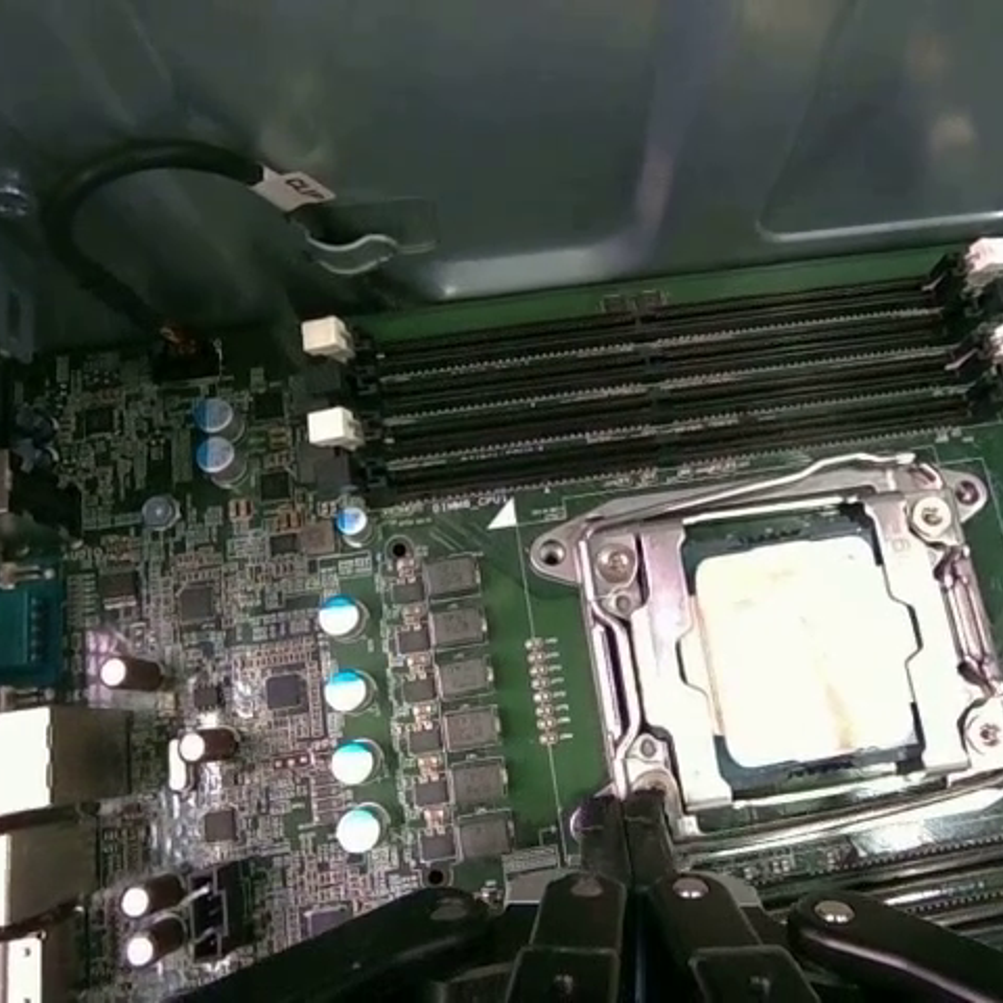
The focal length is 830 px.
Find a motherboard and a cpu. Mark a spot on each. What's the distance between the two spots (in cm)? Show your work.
Motherboard: pixel (220, 625), depth: about 17.2 cm
Cpu: pixel (809, 638), depth: about 16.8 cm
Difference in the image plane: about 12.1 cm
Depth difference = 17.2 - 16.8 = 0.4 cm
Total distance = sqrt(difference in the image plane^2 + depth difference^2) = sqrt(12.1^2 + 0.4^2) = 12.1 cm
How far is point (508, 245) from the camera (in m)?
0.184
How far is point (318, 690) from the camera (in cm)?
16.9
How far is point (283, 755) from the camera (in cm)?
16.6
